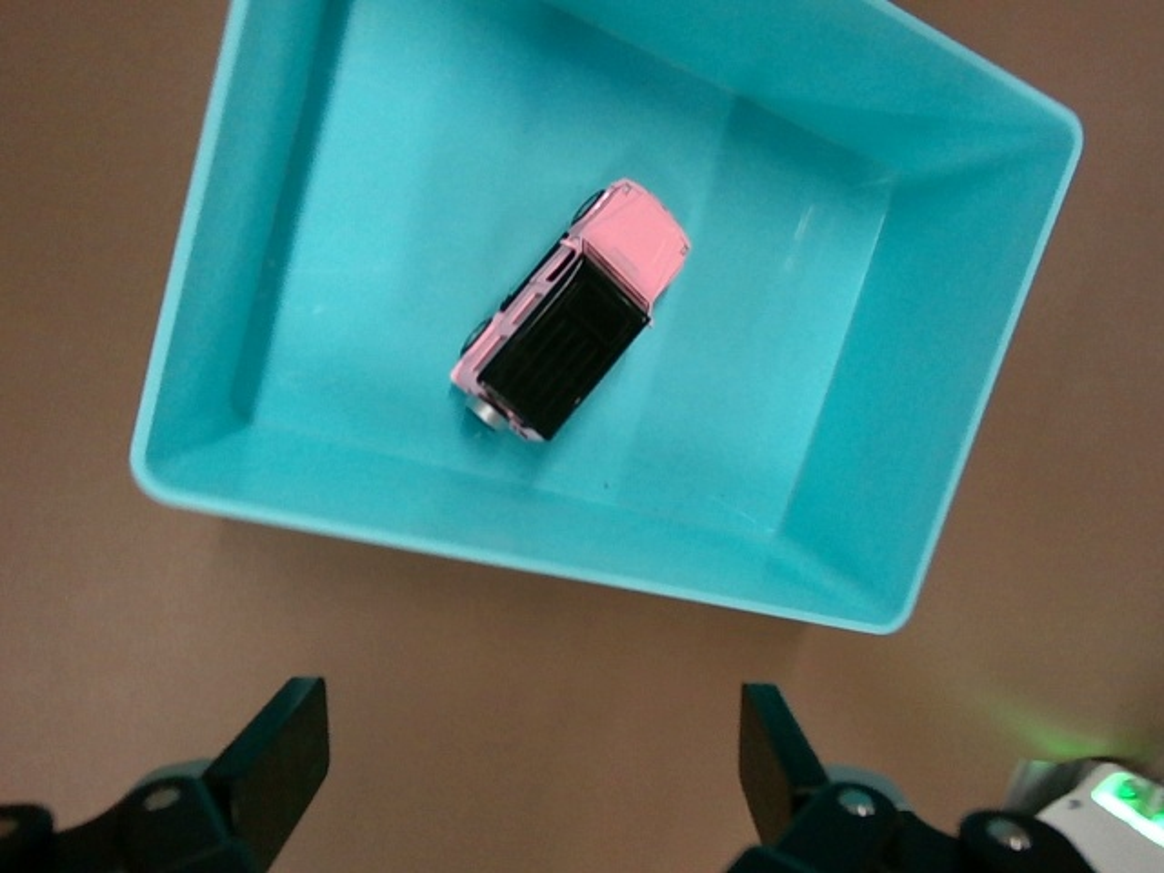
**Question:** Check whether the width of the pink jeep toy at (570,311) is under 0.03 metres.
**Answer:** No.

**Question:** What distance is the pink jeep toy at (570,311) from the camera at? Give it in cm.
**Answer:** Approximately 30.9 centimetres.

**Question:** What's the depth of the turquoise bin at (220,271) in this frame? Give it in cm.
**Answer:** Approximately 24.1 centimetres.

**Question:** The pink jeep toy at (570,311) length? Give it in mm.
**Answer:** Approximately 128 millimetres.

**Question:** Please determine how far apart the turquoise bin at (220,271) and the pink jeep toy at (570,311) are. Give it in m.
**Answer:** Approximately 0.137 metres.

